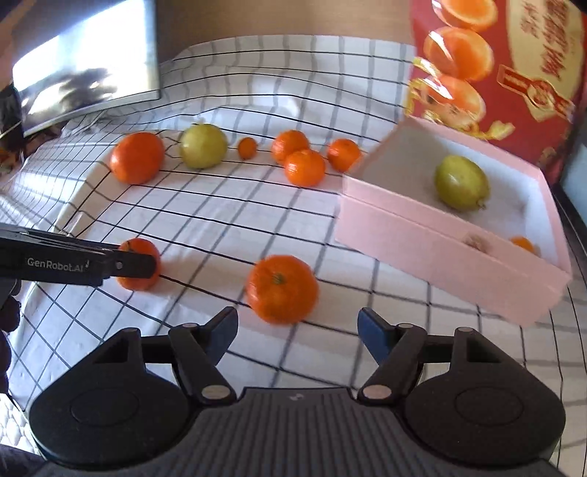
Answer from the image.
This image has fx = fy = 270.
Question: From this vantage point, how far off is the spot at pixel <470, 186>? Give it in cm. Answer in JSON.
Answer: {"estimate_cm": 23.5}

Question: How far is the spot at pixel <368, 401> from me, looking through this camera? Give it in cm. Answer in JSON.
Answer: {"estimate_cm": 5.3}

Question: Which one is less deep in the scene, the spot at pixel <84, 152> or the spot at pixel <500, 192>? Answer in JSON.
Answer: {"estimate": "spot at pixel <500, 192>"}

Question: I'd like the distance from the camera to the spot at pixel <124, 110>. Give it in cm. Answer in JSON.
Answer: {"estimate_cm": 46.8}

